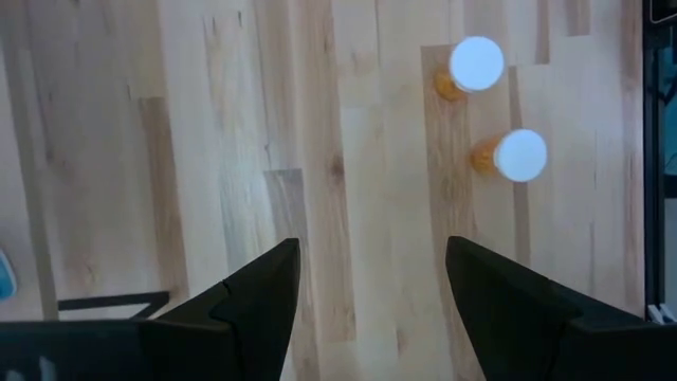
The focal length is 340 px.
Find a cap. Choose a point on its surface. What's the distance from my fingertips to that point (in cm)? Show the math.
Where the fingertips would meet: pixel (373, 254), depth: about 11.0 cm
Cap: pixel (520, 153), depth: about 29.2 cm
Ahead = object depth - fingertip depth = 29.2 - 11.0 = 18.2 cm
Right of the fingertips: about 14.3 cm
Down from the fingertips: about -5.4 cm
Straight-line distance = sqrt(ahead^2 + right^2 + down^2) = sqrt(18.2^2 + 14.3^2 + (-5.4)^2) = 23.8 cm
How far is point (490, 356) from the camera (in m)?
0.081
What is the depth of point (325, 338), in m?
0.371
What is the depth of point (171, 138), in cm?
35.4
